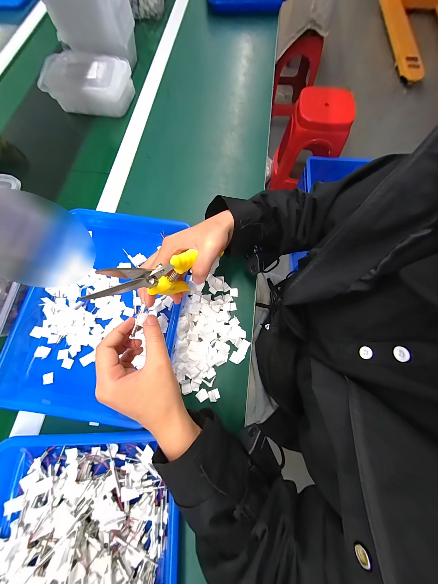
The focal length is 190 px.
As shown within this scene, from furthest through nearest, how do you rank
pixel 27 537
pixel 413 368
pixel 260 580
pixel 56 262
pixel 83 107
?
pixel 83 107, pixel 56 262, pixel 27 537, pixel 260 580, pixel 413 368

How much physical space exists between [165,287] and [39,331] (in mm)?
254

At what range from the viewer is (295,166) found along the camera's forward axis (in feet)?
4.633

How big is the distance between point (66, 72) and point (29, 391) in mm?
650

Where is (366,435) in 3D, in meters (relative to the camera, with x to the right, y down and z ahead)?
(0.109, 0.106, 0.141)

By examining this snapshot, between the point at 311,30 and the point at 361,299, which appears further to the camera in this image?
the point at 311,30

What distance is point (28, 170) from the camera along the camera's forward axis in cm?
99.7

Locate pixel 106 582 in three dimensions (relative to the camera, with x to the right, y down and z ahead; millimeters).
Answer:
(-124, 319, 209)

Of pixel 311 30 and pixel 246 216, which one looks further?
pixel 311 30

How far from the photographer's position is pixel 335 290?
21.4 cm

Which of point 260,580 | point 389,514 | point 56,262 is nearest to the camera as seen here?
point 389,514

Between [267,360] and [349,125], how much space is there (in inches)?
46.38

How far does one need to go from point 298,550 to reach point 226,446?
99mm

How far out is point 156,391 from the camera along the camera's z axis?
187 millimetres

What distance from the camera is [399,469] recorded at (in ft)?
0.403

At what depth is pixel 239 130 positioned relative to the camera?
0.460m

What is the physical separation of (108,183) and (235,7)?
89.8cm

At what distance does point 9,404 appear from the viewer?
0.868 feet

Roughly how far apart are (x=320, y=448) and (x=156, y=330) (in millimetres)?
217

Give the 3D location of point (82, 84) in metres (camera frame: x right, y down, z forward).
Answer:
(-0.301, -0.459, 0.422)

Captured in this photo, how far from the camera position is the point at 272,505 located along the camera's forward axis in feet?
0.679

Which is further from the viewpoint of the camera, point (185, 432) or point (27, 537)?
point (27, 537)

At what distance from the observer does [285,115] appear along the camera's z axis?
4.455 ft
